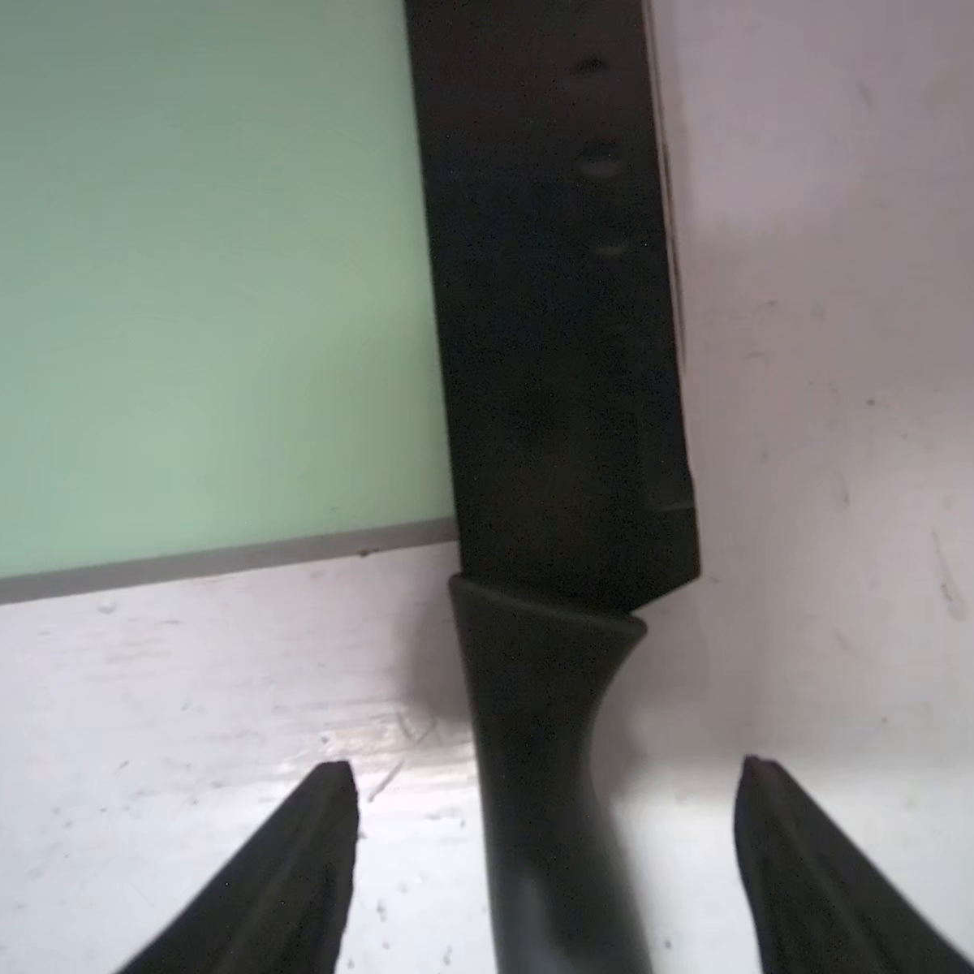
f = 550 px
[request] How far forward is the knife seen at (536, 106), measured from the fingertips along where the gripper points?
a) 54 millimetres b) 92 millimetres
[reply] a) 54 millimetres
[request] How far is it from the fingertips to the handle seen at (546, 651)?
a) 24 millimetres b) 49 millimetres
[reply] a) 24 millimetres
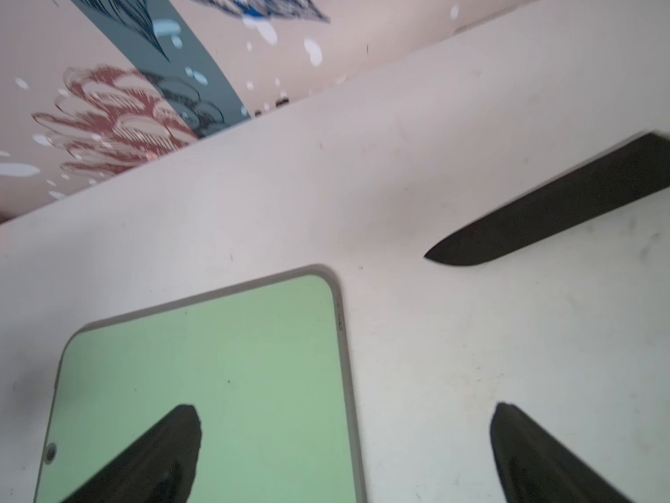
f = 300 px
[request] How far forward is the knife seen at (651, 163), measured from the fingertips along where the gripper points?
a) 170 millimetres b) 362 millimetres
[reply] a) 170 millimetres
